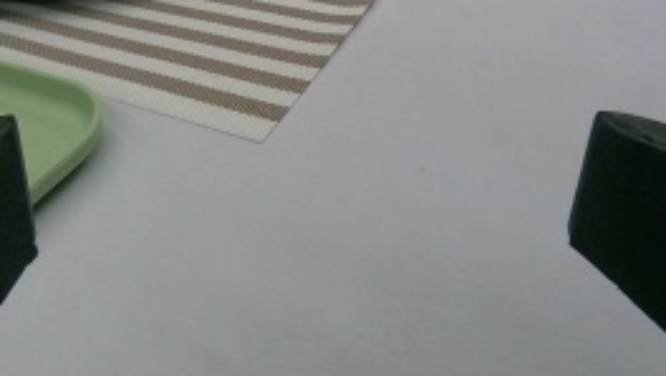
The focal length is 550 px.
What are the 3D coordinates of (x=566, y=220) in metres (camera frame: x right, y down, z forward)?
(0.076, 0.010, 0.194)

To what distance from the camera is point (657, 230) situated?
83mm

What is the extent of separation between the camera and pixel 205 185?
0.657 feet

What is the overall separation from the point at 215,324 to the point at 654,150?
12.0cm

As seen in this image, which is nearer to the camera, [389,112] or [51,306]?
[51,306]

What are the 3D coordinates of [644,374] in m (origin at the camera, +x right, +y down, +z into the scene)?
(0.080, 0.048, 0.157)

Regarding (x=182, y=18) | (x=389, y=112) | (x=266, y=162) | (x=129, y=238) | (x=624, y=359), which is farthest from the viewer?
(x=182, y=18)

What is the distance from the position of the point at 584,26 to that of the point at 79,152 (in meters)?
0.252

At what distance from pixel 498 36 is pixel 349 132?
0.110 metres

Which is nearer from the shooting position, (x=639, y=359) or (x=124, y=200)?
(x=639, y=359)

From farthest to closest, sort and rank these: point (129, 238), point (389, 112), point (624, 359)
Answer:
point (389, 112)
point (129, 238)
point (624, 359)

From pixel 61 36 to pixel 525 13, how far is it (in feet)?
0.824

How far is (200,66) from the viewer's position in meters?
0.257

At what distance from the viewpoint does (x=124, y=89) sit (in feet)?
0.797

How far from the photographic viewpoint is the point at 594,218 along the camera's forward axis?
0.310ft

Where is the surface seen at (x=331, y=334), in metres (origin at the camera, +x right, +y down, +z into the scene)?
(-0.001, 0.041, 0.160)

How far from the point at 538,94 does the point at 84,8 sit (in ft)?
0.822

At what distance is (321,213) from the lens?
0.634 ft

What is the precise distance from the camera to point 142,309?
0.532 feet

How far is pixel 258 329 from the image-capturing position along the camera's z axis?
0.523 feet

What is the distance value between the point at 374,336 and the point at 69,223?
0.110 meters

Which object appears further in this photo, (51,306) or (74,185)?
(74,185)

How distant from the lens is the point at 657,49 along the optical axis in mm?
276
